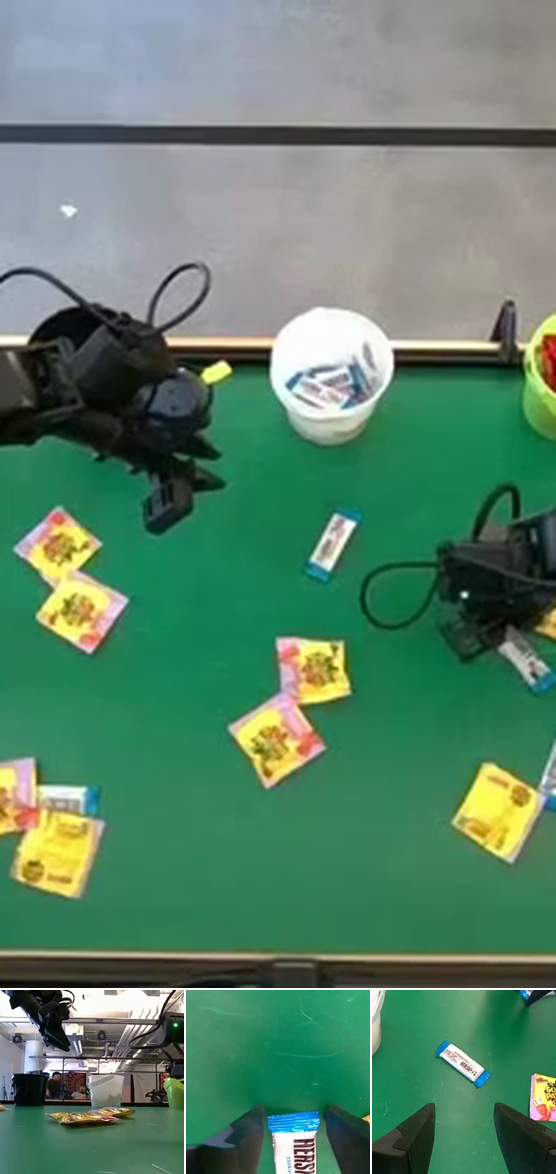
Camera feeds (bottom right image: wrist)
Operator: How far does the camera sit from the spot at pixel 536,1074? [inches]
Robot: Somewhere near 13.2 in.
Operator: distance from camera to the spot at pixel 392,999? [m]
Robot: Approximately 0.342 m.
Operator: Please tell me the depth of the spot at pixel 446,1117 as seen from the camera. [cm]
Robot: Roughly 28.4 cm.
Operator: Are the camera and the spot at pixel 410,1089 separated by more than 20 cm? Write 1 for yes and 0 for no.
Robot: 1
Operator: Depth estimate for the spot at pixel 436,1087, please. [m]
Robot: 0.298 m or so.
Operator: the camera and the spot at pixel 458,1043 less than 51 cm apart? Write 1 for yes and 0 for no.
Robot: 1
